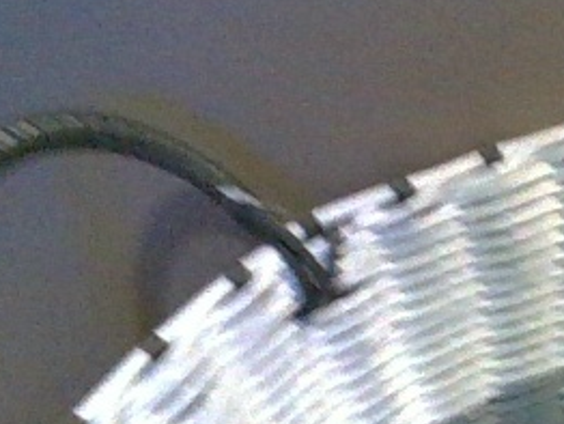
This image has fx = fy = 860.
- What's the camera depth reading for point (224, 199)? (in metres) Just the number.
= 0.275
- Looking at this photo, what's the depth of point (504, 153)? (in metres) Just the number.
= 0.300
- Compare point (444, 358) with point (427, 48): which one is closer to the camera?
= point (427, 48)
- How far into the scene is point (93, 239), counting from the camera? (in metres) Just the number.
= 0.320
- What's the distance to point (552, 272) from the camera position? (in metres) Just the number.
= 0.320
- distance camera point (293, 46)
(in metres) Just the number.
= 0.283
